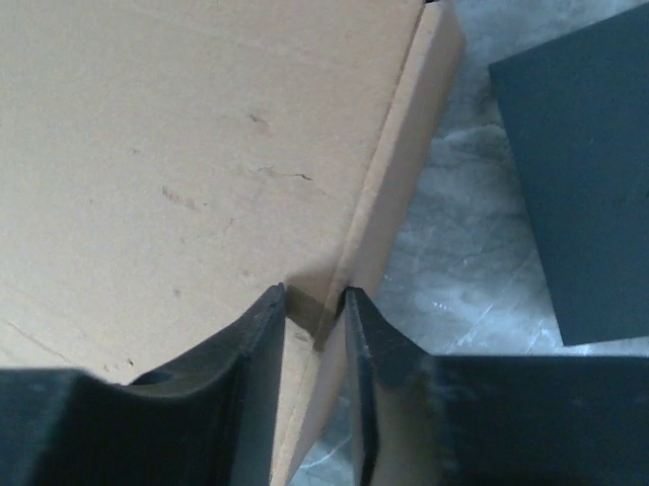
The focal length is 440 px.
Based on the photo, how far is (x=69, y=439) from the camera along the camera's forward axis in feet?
0.111

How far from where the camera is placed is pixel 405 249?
0.627 feet

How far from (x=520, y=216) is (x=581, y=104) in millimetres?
49

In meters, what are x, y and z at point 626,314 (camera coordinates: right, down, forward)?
(0.099, 0.023, 0.140)

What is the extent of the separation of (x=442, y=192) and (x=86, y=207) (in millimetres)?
146

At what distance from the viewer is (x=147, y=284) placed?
17.4 centimetres

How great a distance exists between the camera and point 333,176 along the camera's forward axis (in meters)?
0.137

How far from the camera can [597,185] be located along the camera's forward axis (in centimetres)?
13.6

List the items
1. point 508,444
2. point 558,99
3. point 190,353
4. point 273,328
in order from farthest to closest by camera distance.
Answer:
point 558,99 > point 273,328 > point 190,353 > point 508,444

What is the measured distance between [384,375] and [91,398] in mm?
46

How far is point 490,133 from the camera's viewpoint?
0.167 meters

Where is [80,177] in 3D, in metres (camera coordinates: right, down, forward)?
(-0.100, -0.027, 0.181)

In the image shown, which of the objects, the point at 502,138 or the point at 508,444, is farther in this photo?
the point at 502,138

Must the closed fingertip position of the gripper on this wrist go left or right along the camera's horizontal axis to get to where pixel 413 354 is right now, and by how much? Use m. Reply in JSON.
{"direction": "right", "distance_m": 0.019}

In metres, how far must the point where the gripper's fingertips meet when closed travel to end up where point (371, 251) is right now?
0.025

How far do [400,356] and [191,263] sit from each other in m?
0.103

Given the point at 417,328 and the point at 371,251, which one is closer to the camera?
the point at 371,251

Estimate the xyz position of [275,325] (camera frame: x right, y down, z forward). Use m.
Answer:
(-0.013, 0.022, 0.117)

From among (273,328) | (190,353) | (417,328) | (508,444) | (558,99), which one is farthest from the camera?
(417,328)

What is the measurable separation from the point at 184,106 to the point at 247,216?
46mm

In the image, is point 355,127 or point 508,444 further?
point 355,127

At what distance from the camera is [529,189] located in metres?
0.143

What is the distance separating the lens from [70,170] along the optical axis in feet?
0.600

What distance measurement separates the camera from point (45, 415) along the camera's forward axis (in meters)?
0.032

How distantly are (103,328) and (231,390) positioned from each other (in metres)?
0.141

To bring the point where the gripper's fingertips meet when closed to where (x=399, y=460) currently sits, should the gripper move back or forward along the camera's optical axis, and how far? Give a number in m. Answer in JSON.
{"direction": "back", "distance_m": 0.098}

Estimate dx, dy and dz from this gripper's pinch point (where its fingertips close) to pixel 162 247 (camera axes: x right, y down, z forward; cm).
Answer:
(-5.9, -1.6, 1.9)
